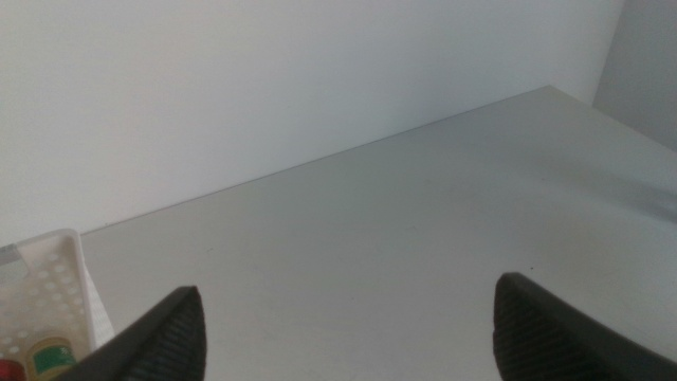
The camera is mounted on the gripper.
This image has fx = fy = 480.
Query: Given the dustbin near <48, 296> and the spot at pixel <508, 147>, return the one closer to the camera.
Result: the dustbin near <48, 296>
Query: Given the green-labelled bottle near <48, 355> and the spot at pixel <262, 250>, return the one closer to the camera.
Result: the green-labelled bottle near <48, 355>
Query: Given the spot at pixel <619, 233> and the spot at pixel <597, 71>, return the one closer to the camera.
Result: the spot at pixel <619, 233>
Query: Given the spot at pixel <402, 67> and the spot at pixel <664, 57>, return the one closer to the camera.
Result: the spot at pixel <402, 67>
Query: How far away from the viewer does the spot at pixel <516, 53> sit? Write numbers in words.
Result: eighty-six centimetres
